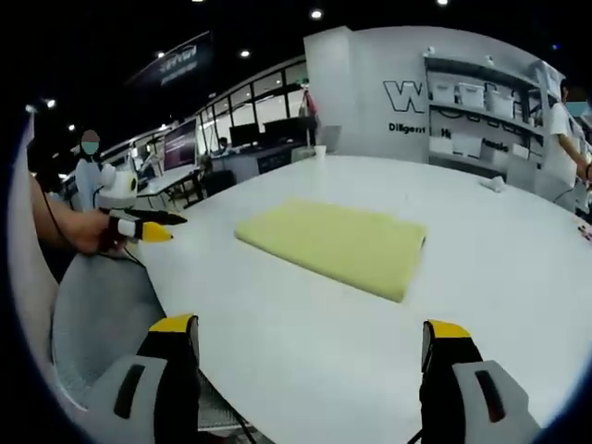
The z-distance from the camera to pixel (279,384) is 16 cm.
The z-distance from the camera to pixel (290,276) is 30 cm.
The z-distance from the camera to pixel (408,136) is 216 cm.
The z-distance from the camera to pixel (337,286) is 27 cm.
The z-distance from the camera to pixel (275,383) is 16 cm.
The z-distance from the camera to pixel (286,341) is 20 cm.
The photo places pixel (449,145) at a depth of 150 cm.
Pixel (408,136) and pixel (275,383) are 283 cm apart.
